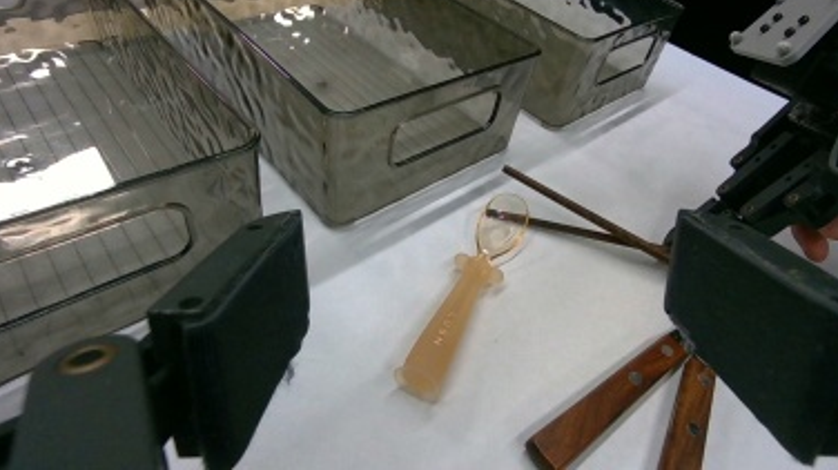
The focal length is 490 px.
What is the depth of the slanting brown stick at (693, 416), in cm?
21.0
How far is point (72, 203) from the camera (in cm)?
15.4
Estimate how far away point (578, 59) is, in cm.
33.8
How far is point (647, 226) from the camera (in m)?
0.315
